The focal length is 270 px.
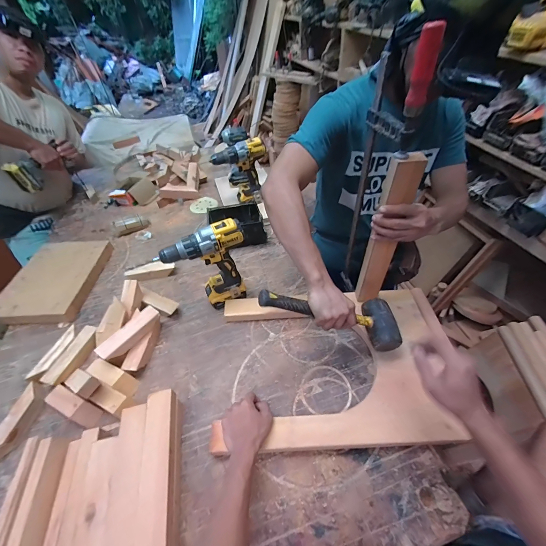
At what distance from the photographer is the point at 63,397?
2.002ft

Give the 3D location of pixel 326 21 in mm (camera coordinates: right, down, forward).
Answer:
(361, -1711, 1823)

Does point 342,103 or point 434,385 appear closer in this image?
point 434,385

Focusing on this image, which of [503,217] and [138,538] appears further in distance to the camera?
[503,217]

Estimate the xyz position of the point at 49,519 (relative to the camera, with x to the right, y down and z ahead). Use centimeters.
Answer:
(-38.0, 42.0, 45.7)

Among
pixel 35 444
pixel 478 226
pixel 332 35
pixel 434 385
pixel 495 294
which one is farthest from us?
pixel 332 35

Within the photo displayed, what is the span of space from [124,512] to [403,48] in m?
1.013

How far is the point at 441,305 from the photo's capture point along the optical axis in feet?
5.041

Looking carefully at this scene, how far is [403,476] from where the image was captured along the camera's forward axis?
1.664ft

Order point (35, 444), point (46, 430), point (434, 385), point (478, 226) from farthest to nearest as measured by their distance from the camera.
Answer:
1. point (478, 226)
2. point (46, 430)
3. point (35, 444)
4. point (434, 385)

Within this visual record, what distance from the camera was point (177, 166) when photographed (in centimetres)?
129.5

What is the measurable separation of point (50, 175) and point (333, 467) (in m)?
1.488

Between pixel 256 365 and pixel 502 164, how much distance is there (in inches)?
50.39

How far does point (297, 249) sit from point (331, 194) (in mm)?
318

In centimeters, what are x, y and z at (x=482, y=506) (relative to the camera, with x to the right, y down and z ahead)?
(42.9, 48.0, 55.1)

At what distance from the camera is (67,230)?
1113 mm

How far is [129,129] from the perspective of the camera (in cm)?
166.5

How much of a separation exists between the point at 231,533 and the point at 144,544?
0.551 feet

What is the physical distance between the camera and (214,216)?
38.69 inches

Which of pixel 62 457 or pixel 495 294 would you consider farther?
pixel 495 294

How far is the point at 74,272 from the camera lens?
0.877 meters

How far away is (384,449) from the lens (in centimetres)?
53.8

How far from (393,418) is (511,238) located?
1.061 m
